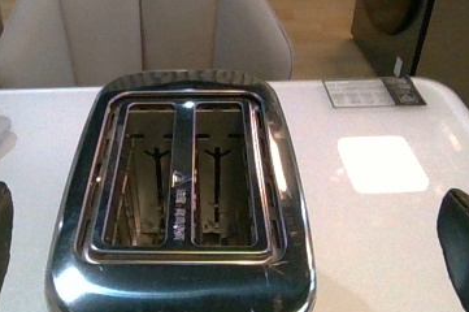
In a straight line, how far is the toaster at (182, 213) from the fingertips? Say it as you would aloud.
nine inches
